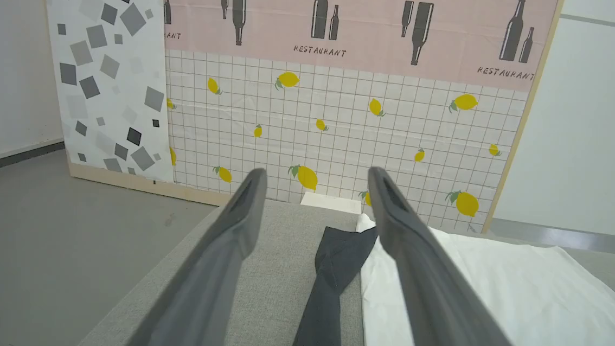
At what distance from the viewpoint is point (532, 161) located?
104.9 cm

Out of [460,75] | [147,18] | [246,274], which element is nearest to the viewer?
[246,274]

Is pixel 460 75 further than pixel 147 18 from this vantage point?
No

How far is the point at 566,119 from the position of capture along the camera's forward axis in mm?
972

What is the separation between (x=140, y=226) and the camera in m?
1.02

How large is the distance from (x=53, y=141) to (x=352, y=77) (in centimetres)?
180.2

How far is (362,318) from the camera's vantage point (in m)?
0.30

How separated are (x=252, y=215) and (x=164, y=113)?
1139 millimetres

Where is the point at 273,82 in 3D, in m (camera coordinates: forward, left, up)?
(0.940, 0.125, 0.327)

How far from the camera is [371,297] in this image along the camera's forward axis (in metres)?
0.32

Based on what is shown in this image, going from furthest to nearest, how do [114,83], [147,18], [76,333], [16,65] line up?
[16,65] → [114,83] → [147,18] → [76,333]

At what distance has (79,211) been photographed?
1.06 meters

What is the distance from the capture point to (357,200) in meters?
1.05

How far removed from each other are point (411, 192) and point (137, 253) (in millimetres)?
985

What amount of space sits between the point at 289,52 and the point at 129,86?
2.218 feet

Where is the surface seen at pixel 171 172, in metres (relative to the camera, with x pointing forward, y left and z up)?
(1.155, 0.594, 0.005)

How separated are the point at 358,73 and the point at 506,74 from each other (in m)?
0.47

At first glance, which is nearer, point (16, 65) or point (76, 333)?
point (76, 333)

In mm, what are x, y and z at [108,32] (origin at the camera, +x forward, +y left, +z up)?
(965, 768, 541)

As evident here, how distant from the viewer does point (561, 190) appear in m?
1.07

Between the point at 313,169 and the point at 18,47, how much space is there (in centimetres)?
161.8

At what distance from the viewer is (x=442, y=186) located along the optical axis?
970 millimetres

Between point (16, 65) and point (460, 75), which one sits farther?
point (16, 65)
